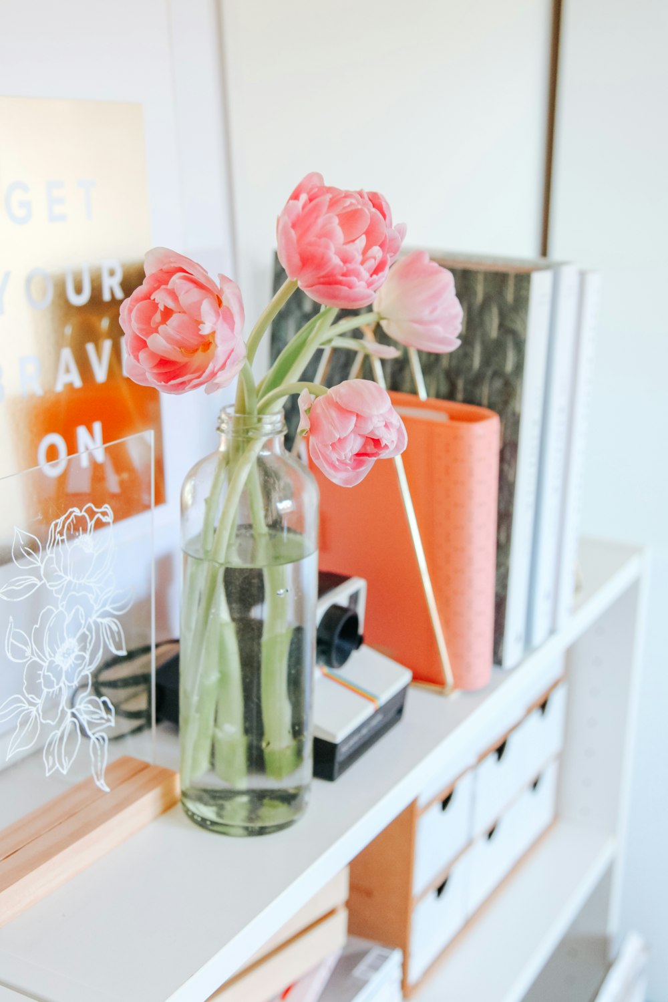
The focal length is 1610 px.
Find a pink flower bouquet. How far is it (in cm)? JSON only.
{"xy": [330, 429], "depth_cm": 78.6}
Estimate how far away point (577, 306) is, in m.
1.066
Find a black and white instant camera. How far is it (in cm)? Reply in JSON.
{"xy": [349, 681], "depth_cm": 98.4}
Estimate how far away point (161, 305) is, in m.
0.771
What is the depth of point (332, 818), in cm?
91.0
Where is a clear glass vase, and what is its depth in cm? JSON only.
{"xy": [248, 630], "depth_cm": 86.3}
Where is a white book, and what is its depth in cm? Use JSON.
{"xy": [528, 467], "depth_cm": 106.1}
